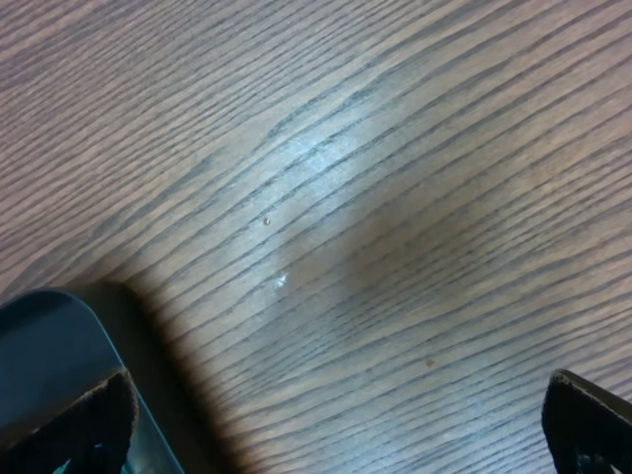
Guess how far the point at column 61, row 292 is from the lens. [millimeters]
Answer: 190 mm
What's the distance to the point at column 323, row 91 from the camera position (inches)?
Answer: 8.0 in
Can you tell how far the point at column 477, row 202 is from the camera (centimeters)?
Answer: 20.2 cm
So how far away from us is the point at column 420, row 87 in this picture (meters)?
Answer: 0.198 m
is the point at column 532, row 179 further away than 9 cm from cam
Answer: yes
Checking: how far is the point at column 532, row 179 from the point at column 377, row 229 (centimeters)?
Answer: 7.8 cm
